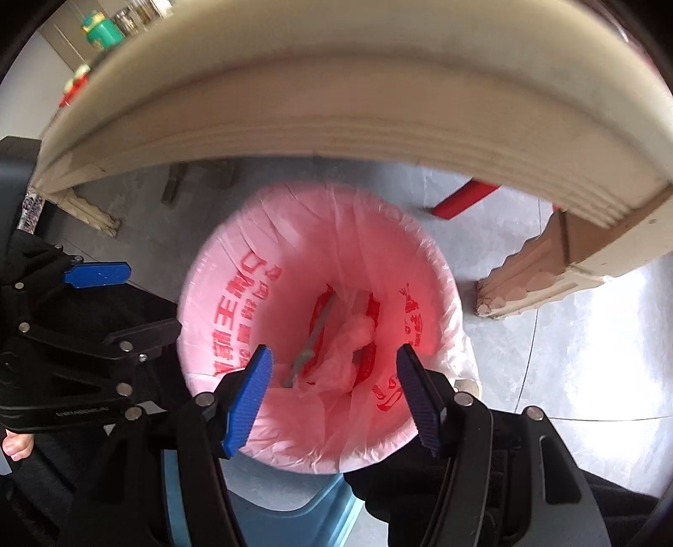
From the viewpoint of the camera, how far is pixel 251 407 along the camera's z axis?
8.5 centimetres

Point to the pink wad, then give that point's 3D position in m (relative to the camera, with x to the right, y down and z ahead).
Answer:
[353,341], at (0.031, 0.087, 0.386)

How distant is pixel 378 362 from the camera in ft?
1.178

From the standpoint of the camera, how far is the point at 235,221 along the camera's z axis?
9.43 inches

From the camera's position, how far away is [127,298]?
0.865ft

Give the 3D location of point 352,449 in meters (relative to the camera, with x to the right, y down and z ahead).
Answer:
(0.015, 0.129, 0.172)

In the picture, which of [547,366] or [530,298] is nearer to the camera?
[530,298]

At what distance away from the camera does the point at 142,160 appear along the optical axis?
0.176 metres

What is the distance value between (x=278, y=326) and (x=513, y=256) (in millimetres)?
349

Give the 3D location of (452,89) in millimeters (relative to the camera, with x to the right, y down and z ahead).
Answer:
(41, -68, 64)

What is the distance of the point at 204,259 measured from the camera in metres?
0.238

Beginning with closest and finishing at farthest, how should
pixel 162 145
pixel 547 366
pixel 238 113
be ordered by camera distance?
pixel 238 113
pixel 162 145
pixel 547 366

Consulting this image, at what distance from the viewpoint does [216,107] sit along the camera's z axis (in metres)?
0.104

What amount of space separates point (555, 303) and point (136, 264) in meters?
1.092

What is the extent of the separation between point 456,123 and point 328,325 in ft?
1.204

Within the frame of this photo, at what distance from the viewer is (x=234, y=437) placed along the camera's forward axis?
0.064 metres

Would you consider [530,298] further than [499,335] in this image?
No

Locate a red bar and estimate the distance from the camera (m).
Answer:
(462, 202), 0.404 m

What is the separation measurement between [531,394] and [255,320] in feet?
1.715

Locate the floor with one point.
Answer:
[567, 358]
